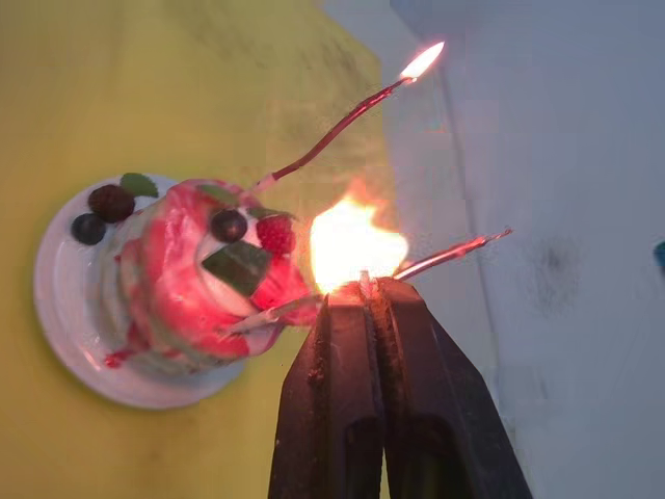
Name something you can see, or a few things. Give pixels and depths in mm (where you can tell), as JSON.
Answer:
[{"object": "grey candle", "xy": [452, 252]}, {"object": "burning match", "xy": [365, 280], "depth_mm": 94}, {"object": "cake", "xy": [203, 276], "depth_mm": 156}]

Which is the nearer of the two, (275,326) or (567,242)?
(275,326)

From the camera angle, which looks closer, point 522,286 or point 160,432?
point 160,432

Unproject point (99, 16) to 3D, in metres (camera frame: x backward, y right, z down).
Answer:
(-0.229, -0.139, -0.138)

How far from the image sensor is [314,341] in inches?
2.95

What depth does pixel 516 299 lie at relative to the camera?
0.594 metres

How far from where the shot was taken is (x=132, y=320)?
166mm

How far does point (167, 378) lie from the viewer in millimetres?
188

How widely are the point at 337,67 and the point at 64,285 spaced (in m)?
0.363

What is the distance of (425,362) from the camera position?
0.220ft

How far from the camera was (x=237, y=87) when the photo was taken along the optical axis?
306mm

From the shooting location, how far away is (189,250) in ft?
0.514

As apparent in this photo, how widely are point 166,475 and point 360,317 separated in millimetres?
176

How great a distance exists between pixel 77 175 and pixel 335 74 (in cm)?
30.7

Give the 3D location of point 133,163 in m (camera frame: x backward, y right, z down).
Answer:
(-0.220, -0.113, -0.049)

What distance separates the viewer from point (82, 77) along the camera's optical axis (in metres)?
0.211

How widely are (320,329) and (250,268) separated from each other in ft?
0.299

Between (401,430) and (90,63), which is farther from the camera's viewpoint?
(90,63)
